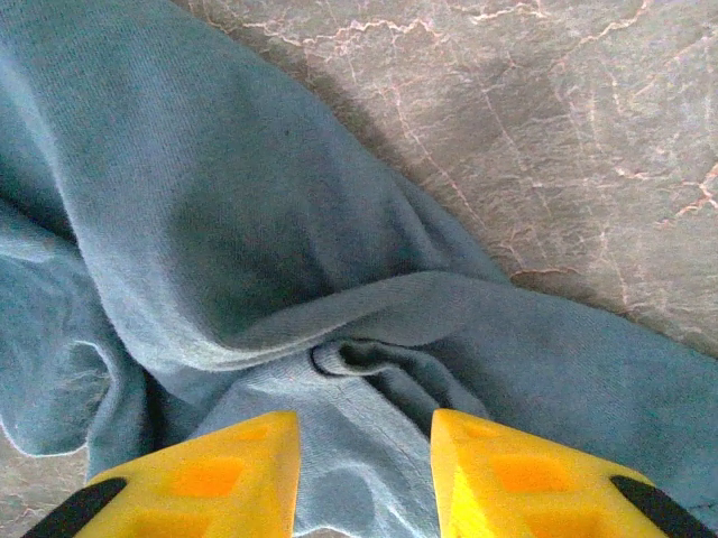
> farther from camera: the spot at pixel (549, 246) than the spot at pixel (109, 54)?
yes
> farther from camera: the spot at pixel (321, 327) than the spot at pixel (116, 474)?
yes
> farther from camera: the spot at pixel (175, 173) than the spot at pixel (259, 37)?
no
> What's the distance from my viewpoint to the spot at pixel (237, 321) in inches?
3.7 inches, roughly.
